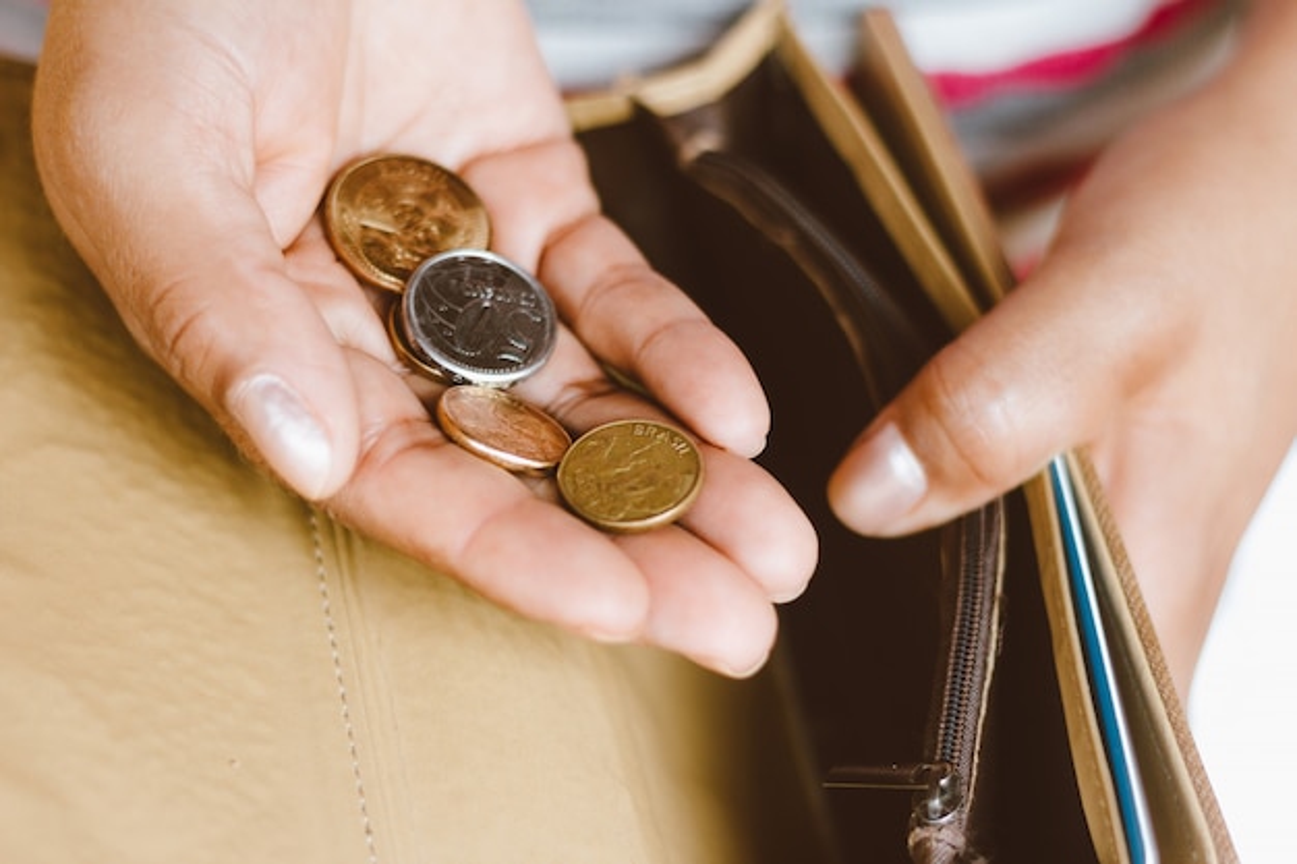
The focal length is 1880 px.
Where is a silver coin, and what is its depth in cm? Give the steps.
Pixel: (477, 318)
Endpoints: (407, 291), (552, 347)
Size in pixels = sqrt((552 - 407)^2 + (347 - 291)^2) = 155 px
True size ≈ 2.3 cm
Distance = focal length * true size / size in pixels = 1880 * 2.3 / 155 = 27.9 cm
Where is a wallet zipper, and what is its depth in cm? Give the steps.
Pixel: (970, 533)
Endpoints: (759, 166), (958, 831)
Size in pixels = sqrt((958 - 759)^2 + (831 - 166)^2) = 694 px
True size ≈ 9.6 cm
Distance = focal length * true size / size in pixels = 1880 * 9.6 / 694 = 26.0 cm
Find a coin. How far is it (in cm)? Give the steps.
Pixel: (400, 216)
Endpoints: (324, 222), (485, 212)
Size in pixels = sqrt((485 - 324)^2 + (222 - 212)^2) = 161 px
True size ≈ 2.5 cm
Distance = focal length * true size / size in pixels = 1880 * 2.5 / 161 = 29.2 cm
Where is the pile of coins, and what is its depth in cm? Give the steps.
Pixel: (494, 342)
Endpoints: (344, 168), (651, 525)
Size in pixels = sqrt((651 - 344)^2 + (525 - 168)^2) = 471 px
True size ≈ 6.9 cm
Distance = focal length * true size / size in pixels = 1880 * 6.9 / 471 = 27.5 cm
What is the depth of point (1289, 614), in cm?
35.4
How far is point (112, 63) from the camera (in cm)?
26.2
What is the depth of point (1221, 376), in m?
0.315
